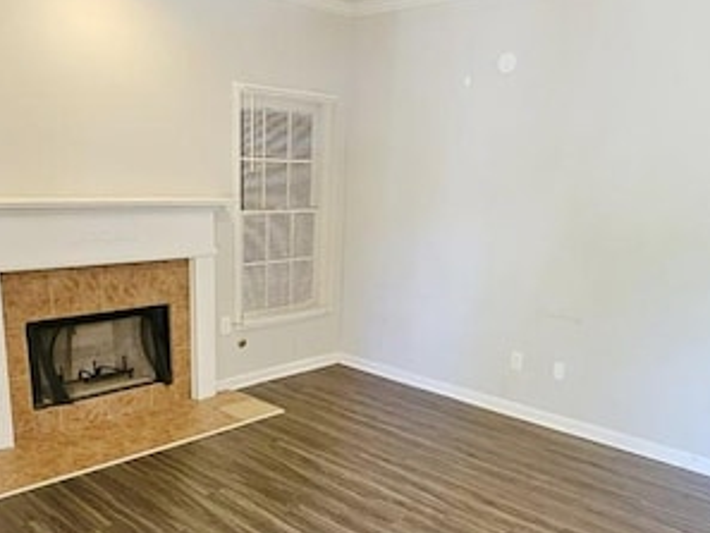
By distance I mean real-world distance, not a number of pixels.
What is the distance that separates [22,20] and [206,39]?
1181mm

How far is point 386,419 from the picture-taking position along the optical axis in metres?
4.33

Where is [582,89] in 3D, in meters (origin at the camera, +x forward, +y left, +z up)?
(4.14, -1.36, 1.04)

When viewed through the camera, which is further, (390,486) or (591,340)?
(591,340)

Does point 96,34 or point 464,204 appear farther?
point 464,204

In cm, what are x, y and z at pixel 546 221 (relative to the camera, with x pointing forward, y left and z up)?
(434, -123, 27)

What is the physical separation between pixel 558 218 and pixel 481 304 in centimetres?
81

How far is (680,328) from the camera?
3.79 m

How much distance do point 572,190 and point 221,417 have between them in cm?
268

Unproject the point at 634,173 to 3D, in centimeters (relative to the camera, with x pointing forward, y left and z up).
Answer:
(394, -162, 52)

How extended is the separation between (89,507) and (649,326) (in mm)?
3265

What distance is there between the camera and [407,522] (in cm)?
301

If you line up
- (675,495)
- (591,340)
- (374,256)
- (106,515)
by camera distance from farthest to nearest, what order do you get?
1. (374,256)
2. (591,340)
3. (675,495)
4. (106,515)

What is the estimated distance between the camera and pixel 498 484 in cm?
346

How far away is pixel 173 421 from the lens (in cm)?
403

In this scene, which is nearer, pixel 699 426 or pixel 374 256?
pixel 699 426

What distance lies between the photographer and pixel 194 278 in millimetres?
4425

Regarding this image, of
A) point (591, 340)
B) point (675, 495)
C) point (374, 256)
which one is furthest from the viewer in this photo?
point (374, 256)

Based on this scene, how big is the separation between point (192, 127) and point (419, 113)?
1.67 metres

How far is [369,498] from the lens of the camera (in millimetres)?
3218

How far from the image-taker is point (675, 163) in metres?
3.79

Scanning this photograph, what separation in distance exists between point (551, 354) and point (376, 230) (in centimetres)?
172

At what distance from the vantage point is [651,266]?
3890 mm
